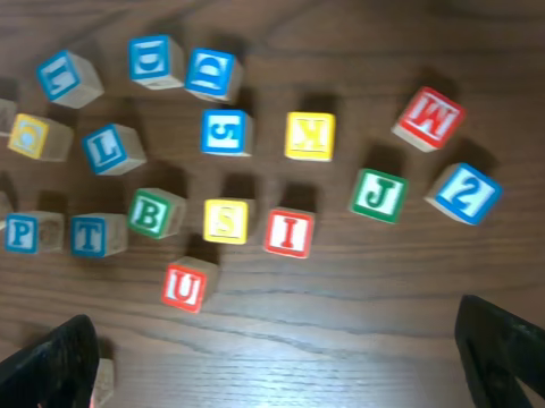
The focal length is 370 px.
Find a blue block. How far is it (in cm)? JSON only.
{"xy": [226, 124], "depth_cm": 25.7}
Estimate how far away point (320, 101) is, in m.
0.274
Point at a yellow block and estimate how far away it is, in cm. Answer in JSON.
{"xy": [311, 126], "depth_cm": 24.6}
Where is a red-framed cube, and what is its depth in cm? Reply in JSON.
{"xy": [288, 231], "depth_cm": 25.3}
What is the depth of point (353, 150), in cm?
27.1
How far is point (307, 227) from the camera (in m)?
0.250
